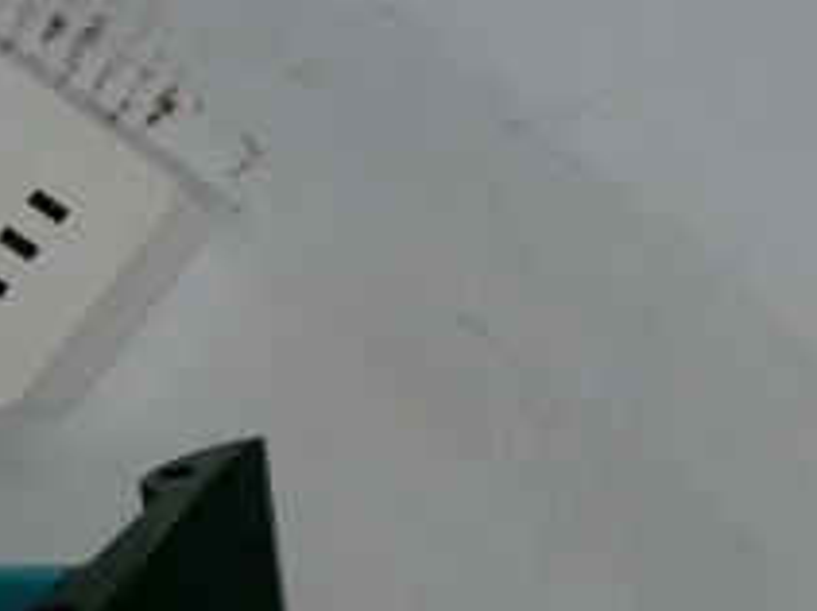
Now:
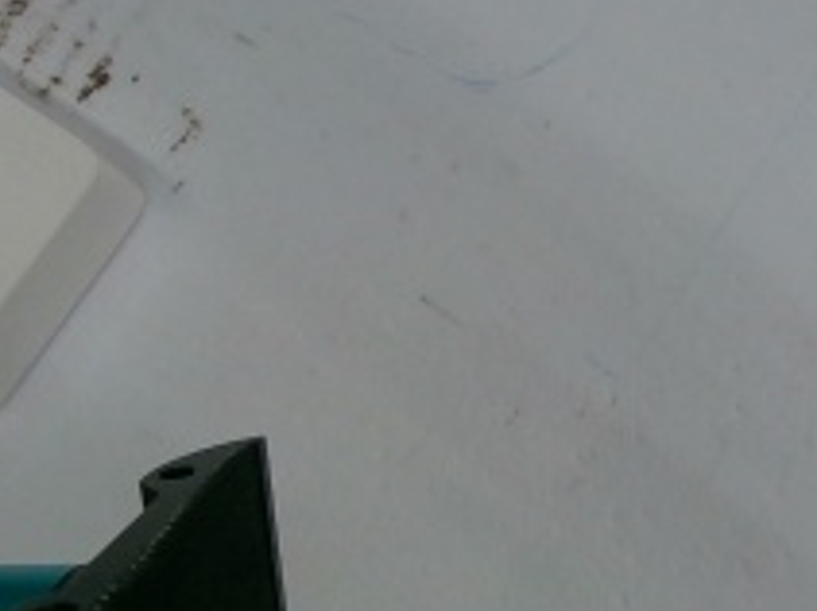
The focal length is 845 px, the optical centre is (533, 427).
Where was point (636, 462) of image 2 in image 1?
[651, 473]
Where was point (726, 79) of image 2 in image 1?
[739, 129]
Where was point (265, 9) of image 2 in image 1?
[321, 47]
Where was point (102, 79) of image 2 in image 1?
[168, 106]
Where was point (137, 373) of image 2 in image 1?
[197, 380]
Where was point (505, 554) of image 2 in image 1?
[532, 554]
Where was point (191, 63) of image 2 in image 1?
[251, 95]
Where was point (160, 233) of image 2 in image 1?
[220, 252]
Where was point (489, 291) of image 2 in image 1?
[522, 315]
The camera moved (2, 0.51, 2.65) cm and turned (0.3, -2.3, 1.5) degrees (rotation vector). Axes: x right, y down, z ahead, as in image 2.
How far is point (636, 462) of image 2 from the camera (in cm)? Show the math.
In image 1: (651, 473)
Lens distortion: small
Corrected for the turn = (651, 473) rotated by (-0.3, 2.3, -1.5) degrees = (687, 474)
Parallax in x = 687 - 636 = 51 px
Pixels from centre = 687 - 533 = 154 px
Depth = (focal length × move right - pixels from centre × move ahead) / parallax = (845 × 2 - 154 × 2.65) / 51 = (1690 - 408.1) / 51 = 1281.9 / 51 = 25.1 cm
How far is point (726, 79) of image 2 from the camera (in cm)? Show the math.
In image 1: (739, 129)
Lens distortion: small
Corrected for the turn = (739, 129) rotated by (-0.3, 2.3, -1.5) degrees = (767, 125)
Parallax in y = 125 - 79 = 46 px
Pixels from centre = 125 - 427 = -302 px
Depth = (focal length × move down - pixels from centre × move ahead) / parallax = (845 × 0.51 - (-302) × 2.65) / 46 = (430.95 - (-800.3)) / 46 = 1231.25 / 46 = 26.8 cm
